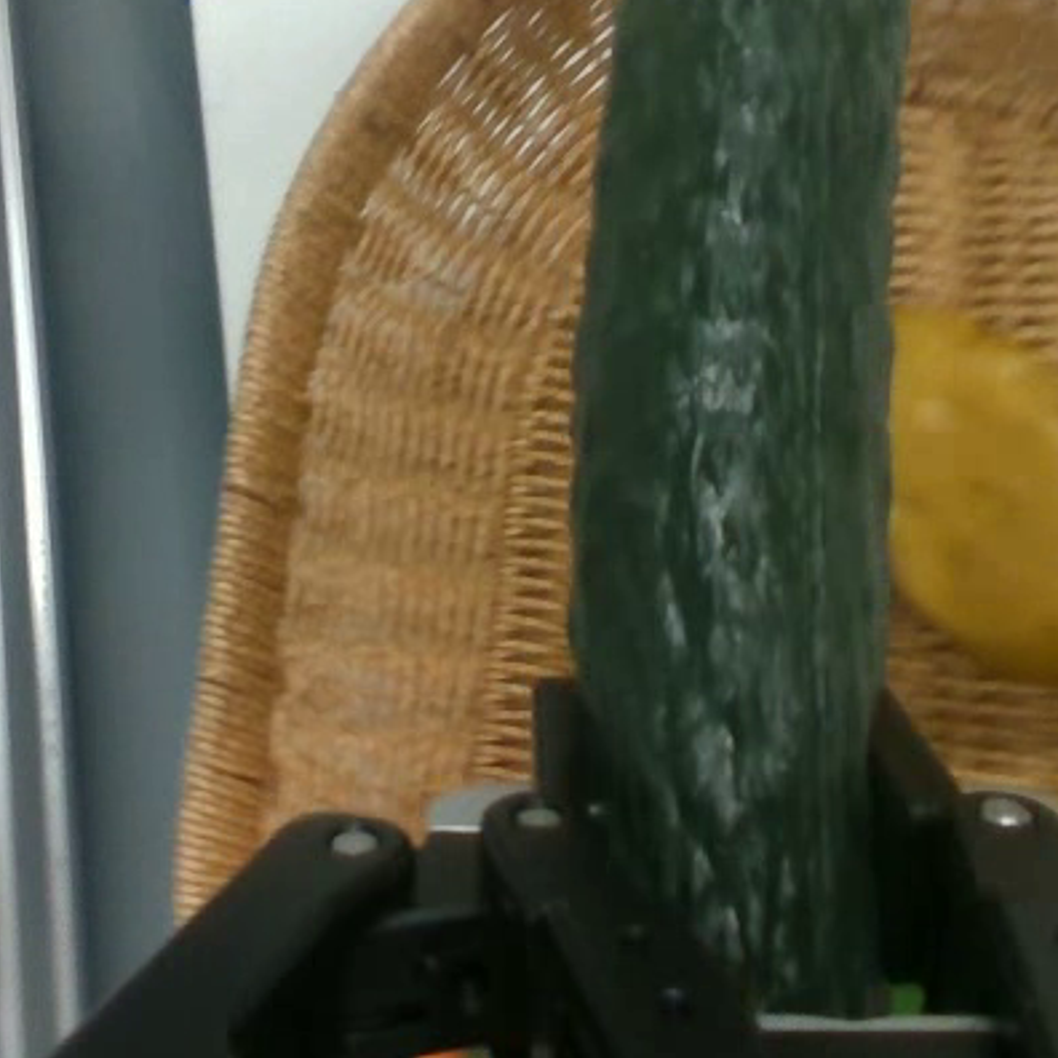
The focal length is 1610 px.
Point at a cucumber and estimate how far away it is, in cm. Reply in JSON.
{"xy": [736, 329], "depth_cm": 15.1}
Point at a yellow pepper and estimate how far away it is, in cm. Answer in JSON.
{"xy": [1043, 549], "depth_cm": 32.0}
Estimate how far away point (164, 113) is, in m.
0.821
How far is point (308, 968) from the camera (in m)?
0.119
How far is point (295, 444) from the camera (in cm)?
39.7
